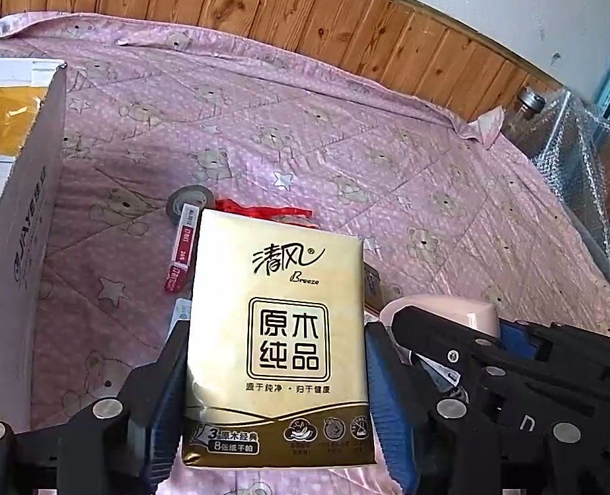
Which is farther from the spot the photo was taken from, the open white cardboard box at (28, 241) or the yellow tissue pack at (279, 340)? Answer: the open white cardboard box
Which is farther from the spot the photo was taken from, the jar at (537, 116) or the stapler at (468, 311)? Answer: the jar
Which is farther from the spot the photo was taken from, the spot at (249, 257) or the spot at (503, 222)? Answer: the spot at (503, 222)
Which is farther from the spot the photo was taken from, the spot at (285, 97) or the spot at (491, 328)? Answer: the spot at (285, 97)
